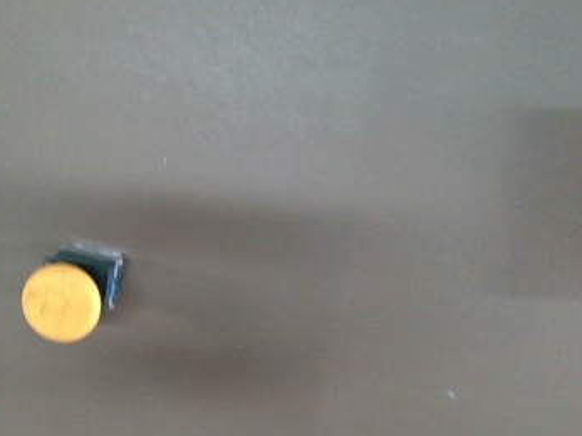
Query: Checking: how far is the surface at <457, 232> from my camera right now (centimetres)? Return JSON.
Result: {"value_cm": 39.9}
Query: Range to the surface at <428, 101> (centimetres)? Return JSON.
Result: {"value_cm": 38.7}
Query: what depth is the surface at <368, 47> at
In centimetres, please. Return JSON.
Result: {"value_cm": 38.0}
